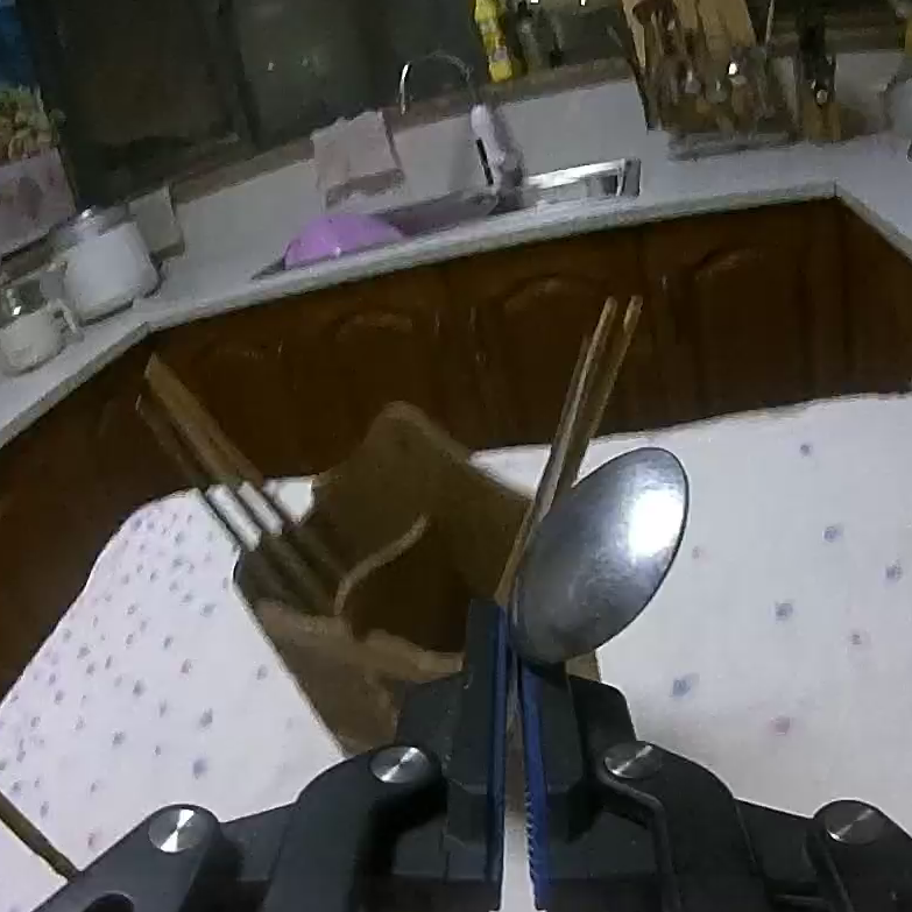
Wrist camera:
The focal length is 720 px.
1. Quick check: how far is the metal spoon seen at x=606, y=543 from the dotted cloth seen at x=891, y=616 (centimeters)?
Approx. 33.0 centimeters
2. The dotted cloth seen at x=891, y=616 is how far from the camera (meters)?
Approx. 0.350 meters
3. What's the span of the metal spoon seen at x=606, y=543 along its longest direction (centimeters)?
Approx. 3.8 centimeters
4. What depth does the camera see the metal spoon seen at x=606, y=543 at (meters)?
Approx. 0.104 meters
